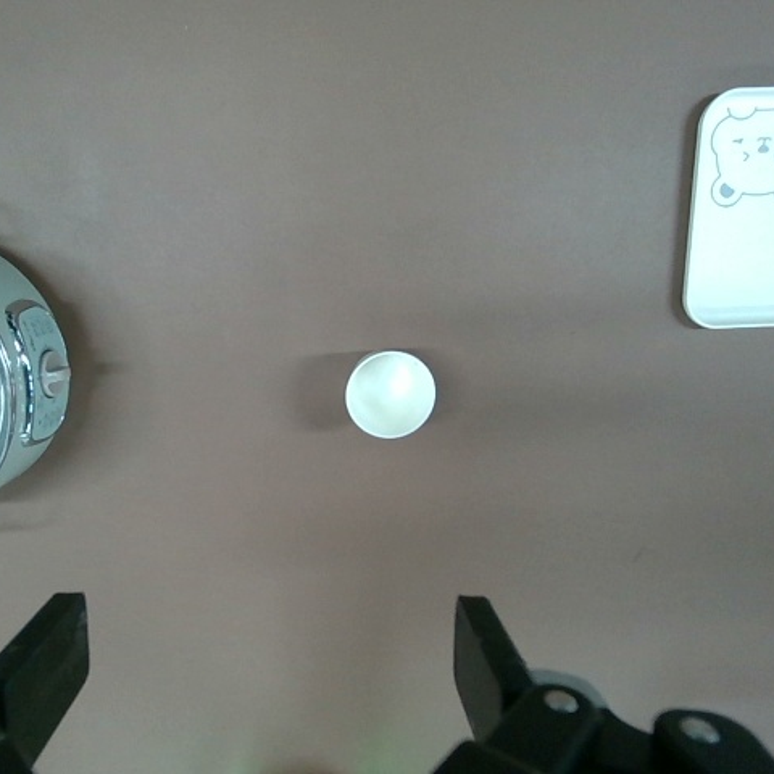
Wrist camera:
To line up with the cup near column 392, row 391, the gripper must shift right.
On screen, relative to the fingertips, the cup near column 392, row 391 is higher.
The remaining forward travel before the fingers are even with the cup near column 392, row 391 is 40 centimetres.
